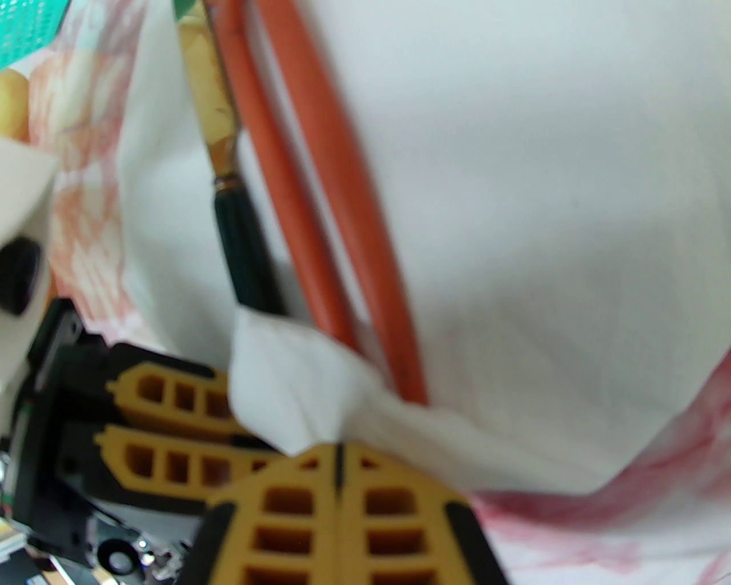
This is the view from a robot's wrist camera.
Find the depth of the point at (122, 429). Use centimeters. 9.1 centimeters
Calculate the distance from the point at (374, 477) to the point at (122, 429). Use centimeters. 7.5 centimeters
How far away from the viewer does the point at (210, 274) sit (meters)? 0.121 meters
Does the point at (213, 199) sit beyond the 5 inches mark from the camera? No
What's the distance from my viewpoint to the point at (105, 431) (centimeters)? 8.8 centimeters
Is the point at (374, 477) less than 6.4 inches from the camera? Yes
